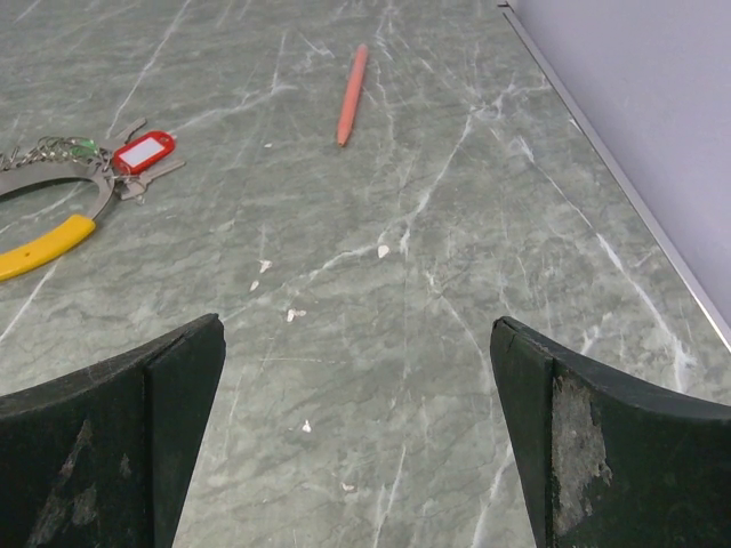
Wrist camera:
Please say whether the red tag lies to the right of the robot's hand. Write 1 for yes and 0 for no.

0

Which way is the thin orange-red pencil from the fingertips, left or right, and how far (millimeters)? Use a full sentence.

The sideways correction needed to align the end effector with the thin orange-red pencil is 10mm to the left.

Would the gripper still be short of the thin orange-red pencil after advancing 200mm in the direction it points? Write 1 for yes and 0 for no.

1

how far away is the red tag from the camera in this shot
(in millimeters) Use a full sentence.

Relative to the camera, the red tag sits at a depth of 335mm.

